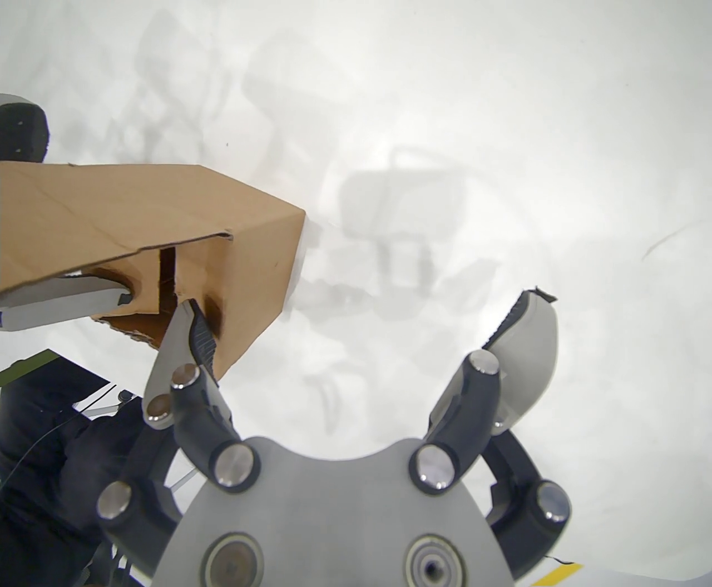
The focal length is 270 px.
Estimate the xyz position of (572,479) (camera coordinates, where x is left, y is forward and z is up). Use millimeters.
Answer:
(-197, 200, -163)

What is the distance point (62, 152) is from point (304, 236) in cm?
21.1

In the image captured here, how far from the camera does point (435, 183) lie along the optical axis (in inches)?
5.81

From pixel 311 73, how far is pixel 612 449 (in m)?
0.337

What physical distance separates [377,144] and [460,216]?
0.206 feet

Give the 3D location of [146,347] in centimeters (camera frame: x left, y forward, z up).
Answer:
(19.2, 26.1, -6.1)

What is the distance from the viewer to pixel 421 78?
13.0 centimetres

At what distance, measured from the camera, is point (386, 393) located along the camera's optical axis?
0.211 metres

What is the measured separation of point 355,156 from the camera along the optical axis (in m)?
0.152

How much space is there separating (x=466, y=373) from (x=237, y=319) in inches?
4.15

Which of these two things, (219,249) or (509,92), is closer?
(219,249)

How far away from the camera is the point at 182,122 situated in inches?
6.60

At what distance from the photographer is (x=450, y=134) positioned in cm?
13.7

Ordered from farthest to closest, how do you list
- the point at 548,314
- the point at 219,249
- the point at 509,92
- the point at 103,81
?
the point at 103,81, the point at 509,92, the point at 219,249, the point at 548,314

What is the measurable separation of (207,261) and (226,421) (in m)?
0.062

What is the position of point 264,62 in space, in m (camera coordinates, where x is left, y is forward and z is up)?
(0.042, 0.144, 0.126)

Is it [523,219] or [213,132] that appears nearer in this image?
[523,219]

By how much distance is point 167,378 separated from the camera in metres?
0.084

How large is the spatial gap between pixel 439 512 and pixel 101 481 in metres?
0.859

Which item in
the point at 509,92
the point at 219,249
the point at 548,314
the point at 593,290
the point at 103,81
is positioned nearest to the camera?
the point at 548,314

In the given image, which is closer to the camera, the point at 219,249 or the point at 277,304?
the point at 219,249

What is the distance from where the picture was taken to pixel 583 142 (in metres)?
0.123

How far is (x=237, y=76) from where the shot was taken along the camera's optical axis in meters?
0.150
